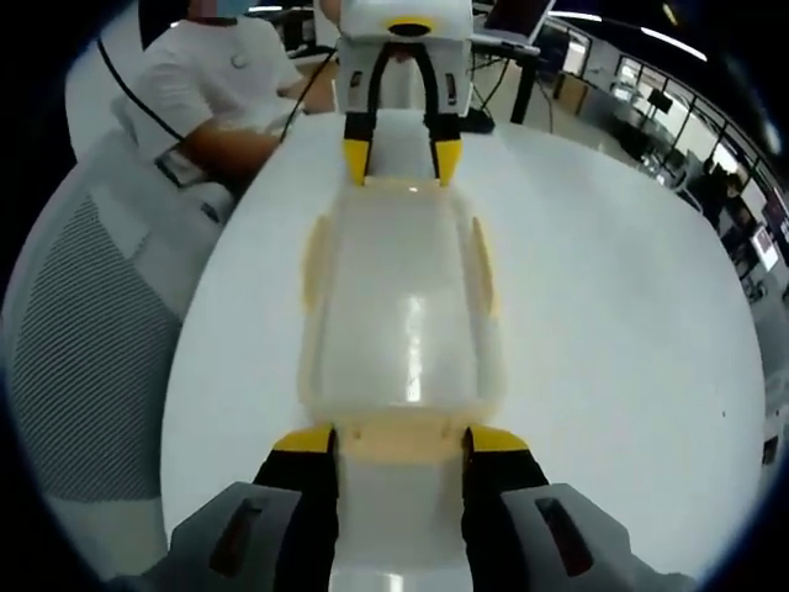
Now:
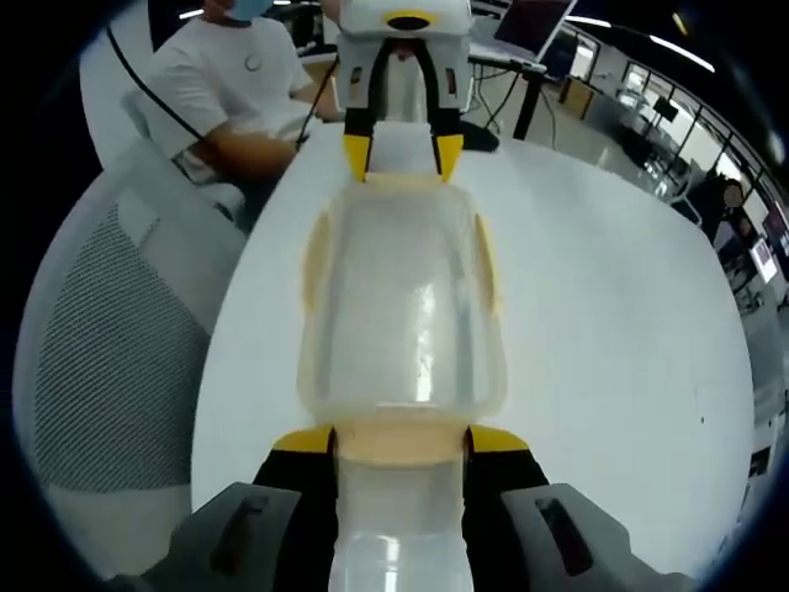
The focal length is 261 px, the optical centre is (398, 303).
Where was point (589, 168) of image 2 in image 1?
[591, 154]
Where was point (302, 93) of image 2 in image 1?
[291, 90]
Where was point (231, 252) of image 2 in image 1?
[203, 248]
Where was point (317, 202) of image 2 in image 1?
[296, 192]
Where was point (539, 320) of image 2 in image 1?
[547, 316]
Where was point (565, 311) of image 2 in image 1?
[575, 306]
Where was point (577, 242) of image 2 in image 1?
[583, 230]
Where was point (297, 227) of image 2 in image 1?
[273, 219]
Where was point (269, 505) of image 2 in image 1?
on the gripper
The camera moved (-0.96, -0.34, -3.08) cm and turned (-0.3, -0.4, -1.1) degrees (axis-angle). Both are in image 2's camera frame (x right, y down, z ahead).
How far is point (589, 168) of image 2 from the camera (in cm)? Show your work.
Same point in image 1: (591, 154)
Lens distortion: too large to triangulate
Depth by eye ~ 36.2 cm
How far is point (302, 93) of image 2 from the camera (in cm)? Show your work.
Same point in image 1: (291, 90)
Lens distortion: too large to triangulate
Depth by eye ~ 52.8 cm
